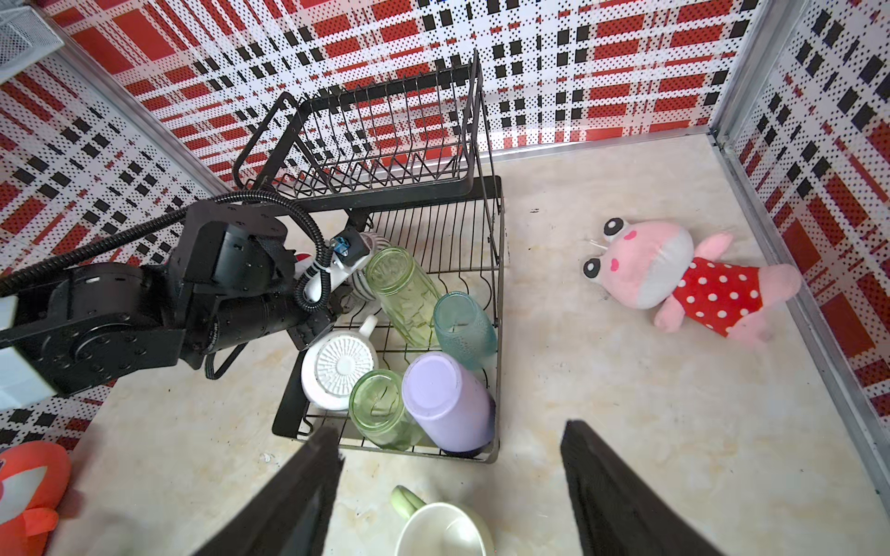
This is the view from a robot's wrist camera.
To face the pale-green mug near (x=443, y=529) head-on, the arm should shift in its camera frame down.
With respect to the gripper tips, the lateral displacement of the teal tumbler near (x=462, y=327) is 14 mm to the right.
The distance between the lens and the red dress near (x=720, y=295) is 360 mm.
The left/right gap between the gripper fingers and the white mug near (x=337, y=371) measures 140 mm to the left.
The white mug near (x=337, y=371) has a depth from the camera of 388 mm.
The side offset from the fingertips to the red dress near (x=720, y=295) works out to 312 mm to the right.
